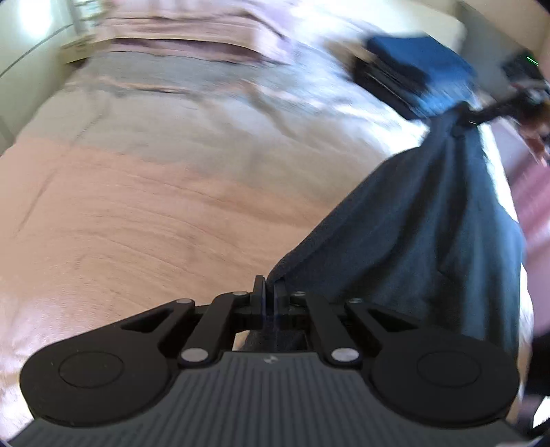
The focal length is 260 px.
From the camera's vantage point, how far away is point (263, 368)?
5.8 cm

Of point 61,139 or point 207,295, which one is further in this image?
point 61,139

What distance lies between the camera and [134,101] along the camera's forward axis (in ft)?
1.791

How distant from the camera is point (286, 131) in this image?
0.469 metres

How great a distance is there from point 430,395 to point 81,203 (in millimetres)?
546

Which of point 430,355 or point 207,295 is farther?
point 207,295

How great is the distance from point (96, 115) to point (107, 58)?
317 millimetres

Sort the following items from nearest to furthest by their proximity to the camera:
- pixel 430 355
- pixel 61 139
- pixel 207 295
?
pixel 430 355 < pixel 207 295 < pixel 61 139

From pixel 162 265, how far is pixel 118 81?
0.629 meters

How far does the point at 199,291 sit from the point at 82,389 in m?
0.294

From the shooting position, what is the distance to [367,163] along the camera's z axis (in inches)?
16.89

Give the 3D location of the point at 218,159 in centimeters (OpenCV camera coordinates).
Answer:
(-9.3, -12.9, 43.6)

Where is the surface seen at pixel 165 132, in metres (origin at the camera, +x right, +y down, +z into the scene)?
(-0.220, -0.209, 0.476)

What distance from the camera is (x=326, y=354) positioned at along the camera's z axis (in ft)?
0.203

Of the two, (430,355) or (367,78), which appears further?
(367,78)

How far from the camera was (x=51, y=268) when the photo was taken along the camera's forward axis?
333 millimetres

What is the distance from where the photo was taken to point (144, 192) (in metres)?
0.406

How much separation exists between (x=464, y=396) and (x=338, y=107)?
0.578 metres

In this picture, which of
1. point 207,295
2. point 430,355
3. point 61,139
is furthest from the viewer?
point 61,139

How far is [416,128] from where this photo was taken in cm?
49.8

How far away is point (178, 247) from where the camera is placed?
358 millimetres

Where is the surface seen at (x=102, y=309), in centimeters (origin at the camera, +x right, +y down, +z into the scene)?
(-24.9, 11.3, 30.8)

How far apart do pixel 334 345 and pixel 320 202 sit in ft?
1.118
